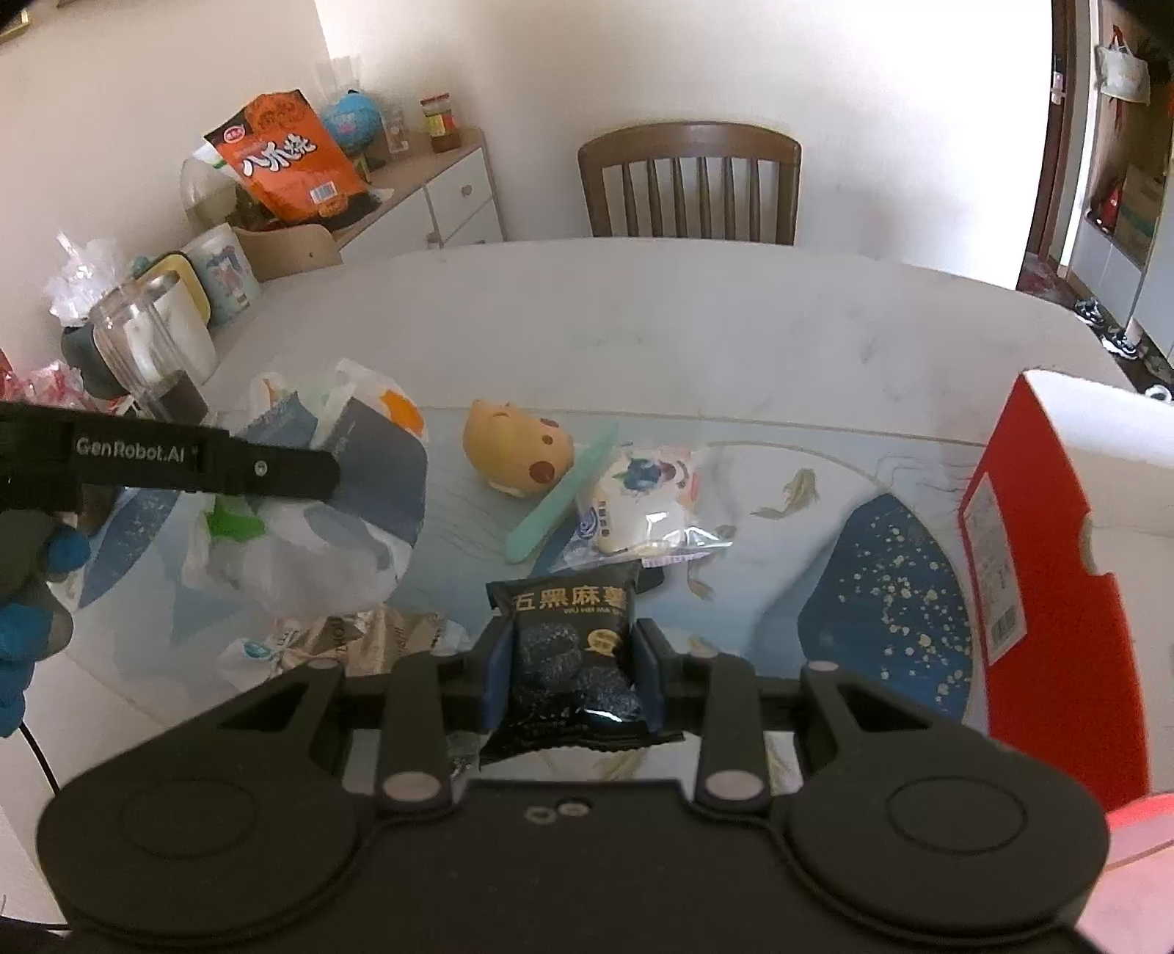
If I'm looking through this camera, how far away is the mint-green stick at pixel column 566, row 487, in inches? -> around 11.8 in
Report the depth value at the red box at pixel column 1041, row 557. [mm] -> around 176 mm
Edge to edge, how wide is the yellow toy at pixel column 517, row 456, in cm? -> around 4.8 cm
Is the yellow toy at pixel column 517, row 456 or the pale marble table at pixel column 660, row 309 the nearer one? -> the yellow toy
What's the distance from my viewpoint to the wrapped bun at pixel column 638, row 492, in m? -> around 0.270 m
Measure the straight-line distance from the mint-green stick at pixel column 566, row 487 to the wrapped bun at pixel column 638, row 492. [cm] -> around 4.8 cm
